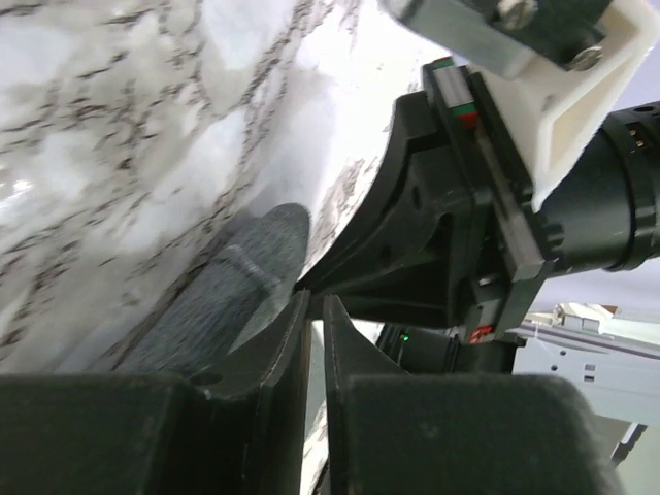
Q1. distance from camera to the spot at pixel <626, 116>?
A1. Its depth is about 13.8 cm.

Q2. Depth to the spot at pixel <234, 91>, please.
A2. Its depth is about 15.7 cm.

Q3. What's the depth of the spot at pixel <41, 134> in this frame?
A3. Estimated at 9.7 cm.

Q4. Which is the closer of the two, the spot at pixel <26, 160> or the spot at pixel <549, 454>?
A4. the spot at pixel <549, 454>

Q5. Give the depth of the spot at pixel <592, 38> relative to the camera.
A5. Estimated at 8.1 cm.

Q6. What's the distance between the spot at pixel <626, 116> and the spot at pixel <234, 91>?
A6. ~14.2 cm

